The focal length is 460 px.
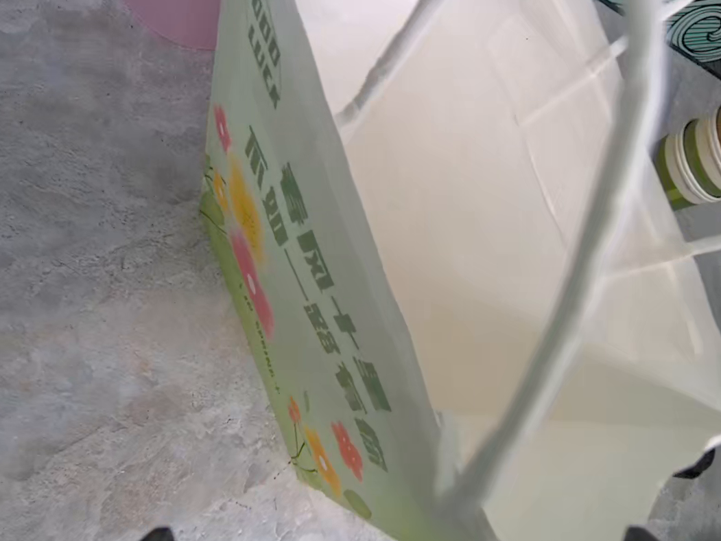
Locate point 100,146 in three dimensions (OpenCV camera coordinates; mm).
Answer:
(-184, -82, 350)

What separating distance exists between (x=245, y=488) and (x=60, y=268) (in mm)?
187

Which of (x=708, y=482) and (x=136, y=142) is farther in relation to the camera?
(x=708, y=482)

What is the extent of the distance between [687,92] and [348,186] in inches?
32.13

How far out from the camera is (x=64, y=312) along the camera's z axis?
0.319m

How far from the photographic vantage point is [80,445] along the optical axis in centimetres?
30.7

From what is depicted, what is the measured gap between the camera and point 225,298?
358mm

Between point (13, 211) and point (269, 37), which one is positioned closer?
point (269, 37)

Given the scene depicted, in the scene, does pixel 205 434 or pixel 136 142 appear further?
pixel 136 142

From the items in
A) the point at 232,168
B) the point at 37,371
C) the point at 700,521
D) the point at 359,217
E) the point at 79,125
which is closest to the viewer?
the point at 359,217

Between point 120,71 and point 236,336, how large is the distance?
20.5 cm

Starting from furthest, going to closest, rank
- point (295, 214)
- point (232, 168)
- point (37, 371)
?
point (37, 371) > point (232, 168) > point (295, 214)

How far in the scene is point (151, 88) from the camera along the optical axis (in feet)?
1.222

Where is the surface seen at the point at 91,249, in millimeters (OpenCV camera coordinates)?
(-182, -13, 333)

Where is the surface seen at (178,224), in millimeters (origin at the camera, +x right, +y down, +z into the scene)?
(-134, -31, 358)

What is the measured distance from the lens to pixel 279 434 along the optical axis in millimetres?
352

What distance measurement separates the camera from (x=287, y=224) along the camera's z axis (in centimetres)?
17.2

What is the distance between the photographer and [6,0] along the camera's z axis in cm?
34.9

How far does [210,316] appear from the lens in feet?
1.157

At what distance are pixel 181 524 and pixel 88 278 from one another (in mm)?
166

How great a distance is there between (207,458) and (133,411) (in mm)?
58

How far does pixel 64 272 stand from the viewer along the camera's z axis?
12.77 inches

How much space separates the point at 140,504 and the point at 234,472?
0.060 meters
